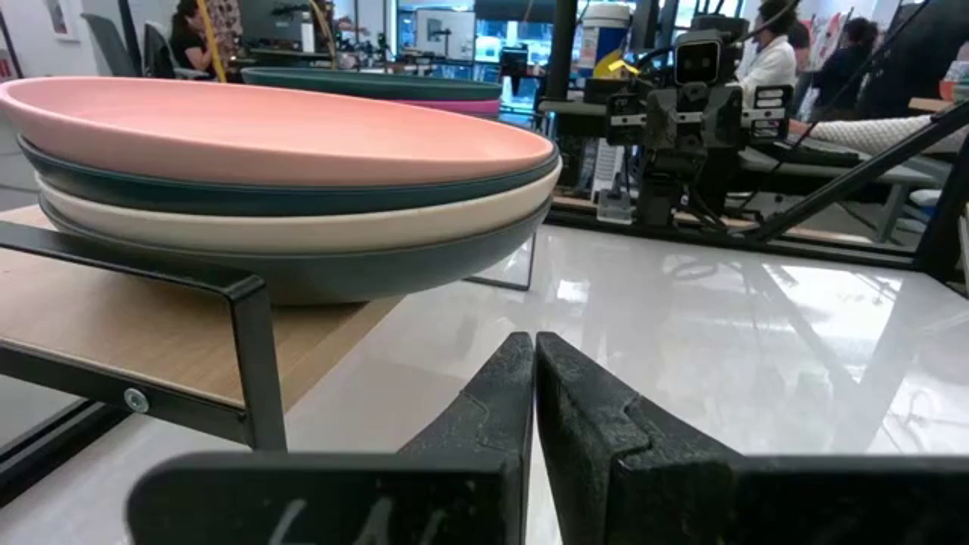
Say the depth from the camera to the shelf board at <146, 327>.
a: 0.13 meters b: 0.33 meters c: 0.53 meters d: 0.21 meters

a

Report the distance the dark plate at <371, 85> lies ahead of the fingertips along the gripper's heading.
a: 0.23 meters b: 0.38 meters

a

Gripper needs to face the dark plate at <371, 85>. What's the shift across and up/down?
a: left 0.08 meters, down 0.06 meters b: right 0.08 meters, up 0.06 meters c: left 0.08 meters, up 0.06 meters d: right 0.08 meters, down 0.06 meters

c

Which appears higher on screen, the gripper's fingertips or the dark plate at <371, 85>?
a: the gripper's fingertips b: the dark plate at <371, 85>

b

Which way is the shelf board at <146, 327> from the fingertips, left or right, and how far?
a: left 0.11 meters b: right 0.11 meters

a

